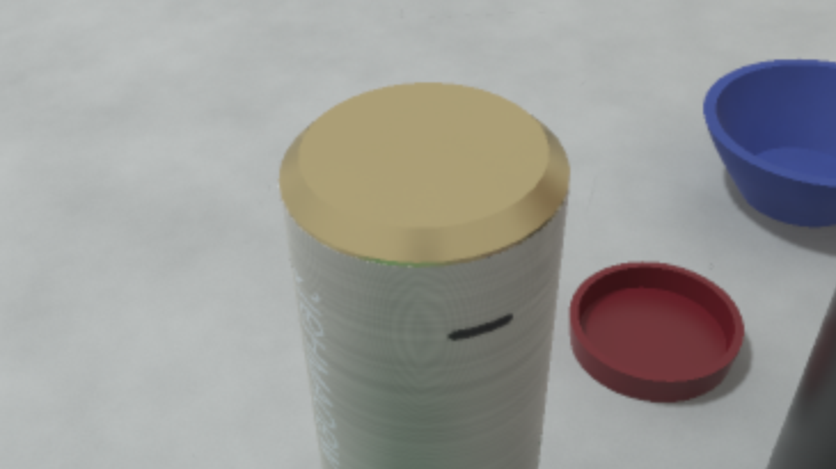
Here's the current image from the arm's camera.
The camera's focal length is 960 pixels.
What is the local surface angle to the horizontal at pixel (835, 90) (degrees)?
63
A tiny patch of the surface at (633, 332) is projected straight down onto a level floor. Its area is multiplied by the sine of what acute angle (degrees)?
90
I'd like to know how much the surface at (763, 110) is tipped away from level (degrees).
59
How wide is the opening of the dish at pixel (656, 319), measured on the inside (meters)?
0.049
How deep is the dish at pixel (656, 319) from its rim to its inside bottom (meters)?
0.009
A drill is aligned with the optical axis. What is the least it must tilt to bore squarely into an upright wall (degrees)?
40
